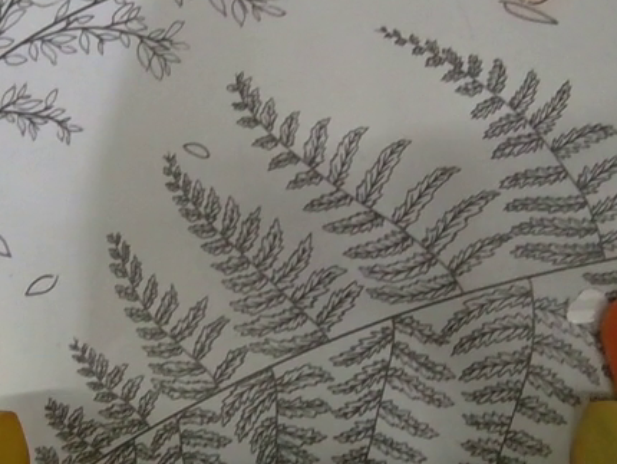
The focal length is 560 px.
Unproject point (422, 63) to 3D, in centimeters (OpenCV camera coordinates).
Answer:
(2.1, -3.1, 10.2)

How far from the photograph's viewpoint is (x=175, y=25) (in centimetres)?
10.7

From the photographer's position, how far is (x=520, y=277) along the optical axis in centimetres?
9.8

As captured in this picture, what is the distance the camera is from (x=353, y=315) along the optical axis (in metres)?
0.10

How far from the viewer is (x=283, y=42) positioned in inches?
4.12

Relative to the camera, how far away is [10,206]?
106mm

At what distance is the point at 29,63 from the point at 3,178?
23 millimetres

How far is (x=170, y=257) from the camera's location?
0.10m

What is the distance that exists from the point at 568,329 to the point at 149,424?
0.248 feet

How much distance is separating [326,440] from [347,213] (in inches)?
1.58

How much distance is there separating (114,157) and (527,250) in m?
0.08

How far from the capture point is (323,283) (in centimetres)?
10.0

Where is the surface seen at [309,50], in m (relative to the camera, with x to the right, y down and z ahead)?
(0.000, -0.034, 0.104)

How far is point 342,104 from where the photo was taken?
0.10 meters

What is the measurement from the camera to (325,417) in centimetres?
9.8

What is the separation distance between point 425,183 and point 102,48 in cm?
6.7

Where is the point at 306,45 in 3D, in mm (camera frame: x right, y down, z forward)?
(0, -35, 104)
